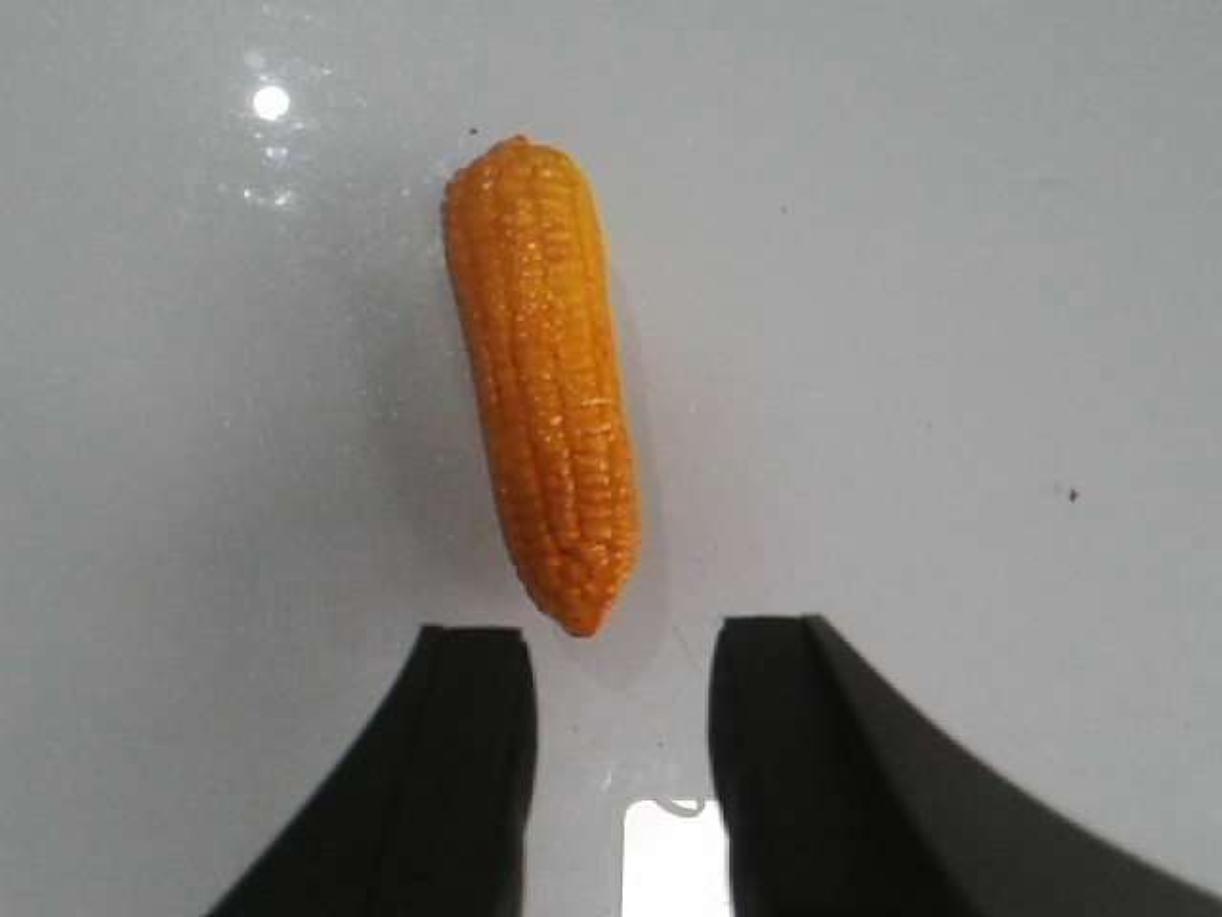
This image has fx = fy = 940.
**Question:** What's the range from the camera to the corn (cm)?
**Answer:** Maybe 24.6 cm.

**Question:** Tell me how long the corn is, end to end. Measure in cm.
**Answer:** It measures roughly 13.3 cm.

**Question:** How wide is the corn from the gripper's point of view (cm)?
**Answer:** It measures about 3.8 cm.

